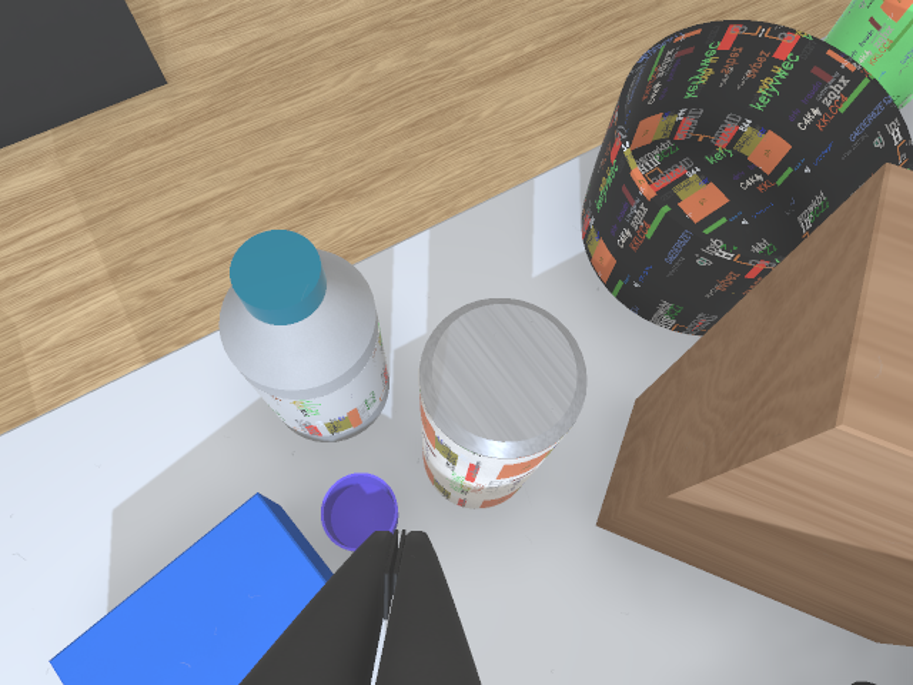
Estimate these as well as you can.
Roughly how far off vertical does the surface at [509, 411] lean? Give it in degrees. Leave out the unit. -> 90
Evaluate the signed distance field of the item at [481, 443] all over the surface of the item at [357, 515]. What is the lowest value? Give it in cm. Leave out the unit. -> 1.8
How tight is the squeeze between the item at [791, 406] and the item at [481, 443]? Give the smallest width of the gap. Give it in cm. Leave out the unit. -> 3.9
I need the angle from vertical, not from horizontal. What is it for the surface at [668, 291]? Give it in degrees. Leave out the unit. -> 2
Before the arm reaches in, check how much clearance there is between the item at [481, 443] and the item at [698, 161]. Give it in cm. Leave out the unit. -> 8.9
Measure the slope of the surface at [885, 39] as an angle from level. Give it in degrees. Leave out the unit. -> 90
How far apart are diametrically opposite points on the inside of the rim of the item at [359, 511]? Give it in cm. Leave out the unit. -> 3.2
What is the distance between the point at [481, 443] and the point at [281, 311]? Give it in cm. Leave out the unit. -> 7.8
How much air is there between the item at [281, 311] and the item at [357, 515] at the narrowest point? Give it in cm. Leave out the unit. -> 2.2
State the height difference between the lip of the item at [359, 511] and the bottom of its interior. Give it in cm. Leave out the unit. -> 1.9
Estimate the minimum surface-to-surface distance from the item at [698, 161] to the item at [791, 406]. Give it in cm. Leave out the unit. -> 4.3
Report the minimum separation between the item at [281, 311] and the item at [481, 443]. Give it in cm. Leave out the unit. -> 2.6
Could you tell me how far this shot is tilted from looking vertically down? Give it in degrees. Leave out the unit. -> 21
